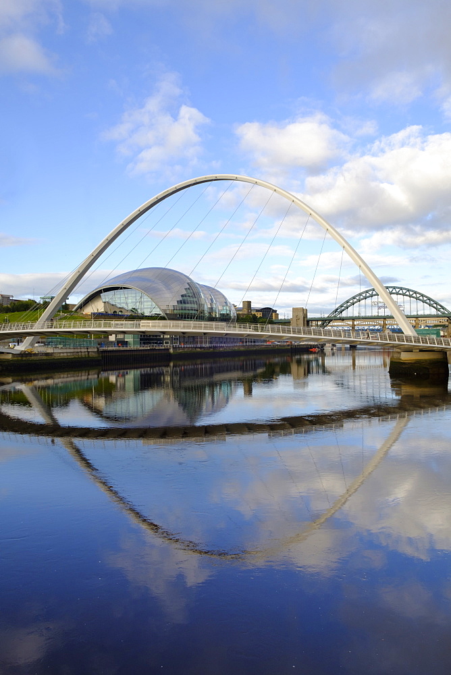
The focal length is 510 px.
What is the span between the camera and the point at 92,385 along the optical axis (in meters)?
43.2

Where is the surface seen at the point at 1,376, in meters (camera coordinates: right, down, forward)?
(-21.37, 3.76, 48.09)

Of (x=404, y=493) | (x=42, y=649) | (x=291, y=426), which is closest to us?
(x=42, y=649)

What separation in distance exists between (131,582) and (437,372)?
37987 millimetres

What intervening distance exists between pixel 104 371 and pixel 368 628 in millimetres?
55143

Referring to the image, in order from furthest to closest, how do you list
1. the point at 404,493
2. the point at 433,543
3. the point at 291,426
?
the point at 291,426
the point at 404,493
the point at 433,543

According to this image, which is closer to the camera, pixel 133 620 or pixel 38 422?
pixel 133 620

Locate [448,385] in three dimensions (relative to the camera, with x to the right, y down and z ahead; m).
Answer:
(18.22, 3.94, 41.25)

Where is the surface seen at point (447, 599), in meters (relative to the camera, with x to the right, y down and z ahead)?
(3.23, 3.83, 7.37)

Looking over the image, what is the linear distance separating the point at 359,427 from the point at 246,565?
15.0m

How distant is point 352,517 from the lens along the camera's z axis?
35.4ft

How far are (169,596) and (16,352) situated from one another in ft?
163

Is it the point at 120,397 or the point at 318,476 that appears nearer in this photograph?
the point at 318,476

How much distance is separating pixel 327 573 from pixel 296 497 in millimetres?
4040

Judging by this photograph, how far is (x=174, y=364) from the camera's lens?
7488cm

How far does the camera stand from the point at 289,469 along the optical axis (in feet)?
49.5

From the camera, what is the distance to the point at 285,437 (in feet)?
67.0

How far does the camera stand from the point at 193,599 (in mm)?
7488

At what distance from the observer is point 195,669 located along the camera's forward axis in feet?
19.7

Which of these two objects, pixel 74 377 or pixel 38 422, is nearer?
pixel 38 422

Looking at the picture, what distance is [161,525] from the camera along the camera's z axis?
34.3 feet

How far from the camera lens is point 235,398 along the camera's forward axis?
34844 mm

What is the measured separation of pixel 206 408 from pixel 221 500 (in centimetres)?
1810
